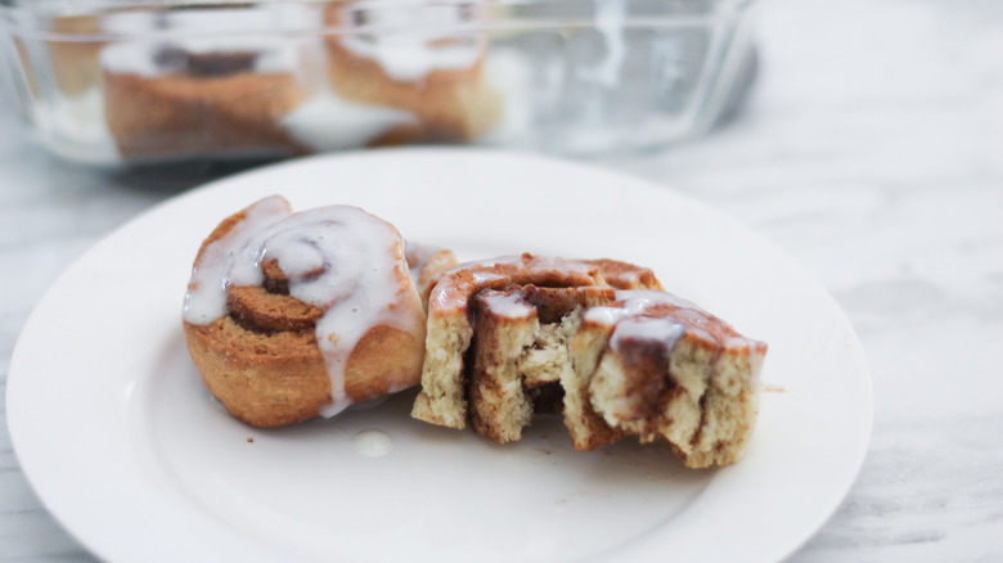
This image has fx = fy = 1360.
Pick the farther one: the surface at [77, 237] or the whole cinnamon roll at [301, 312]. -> the surface at [77, 237]
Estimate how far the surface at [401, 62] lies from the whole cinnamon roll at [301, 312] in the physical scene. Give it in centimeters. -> 15.0 centimeters
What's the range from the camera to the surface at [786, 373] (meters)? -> 0.389 meters
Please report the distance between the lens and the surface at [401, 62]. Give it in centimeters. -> 49.7 centimeters
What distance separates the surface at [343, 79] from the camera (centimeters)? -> 50.2 centimeters
